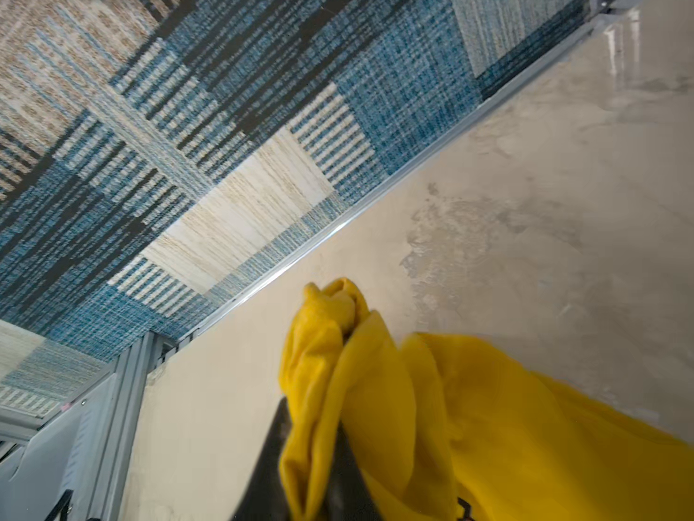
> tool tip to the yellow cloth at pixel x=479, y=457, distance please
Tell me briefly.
That's about 11.2 centimeters.
